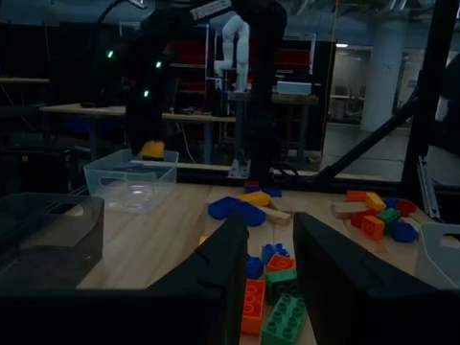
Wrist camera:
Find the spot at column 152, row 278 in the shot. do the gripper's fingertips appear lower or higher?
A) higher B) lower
A
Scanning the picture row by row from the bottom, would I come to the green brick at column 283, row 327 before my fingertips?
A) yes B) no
A
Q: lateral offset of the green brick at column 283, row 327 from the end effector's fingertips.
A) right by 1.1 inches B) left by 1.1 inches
A
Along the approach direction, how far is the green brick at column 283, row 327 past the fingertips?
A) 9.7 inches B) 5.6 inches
B
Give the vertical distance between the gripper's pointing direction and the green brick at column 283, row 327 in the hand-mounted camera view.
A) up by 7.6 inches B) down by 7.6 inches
B
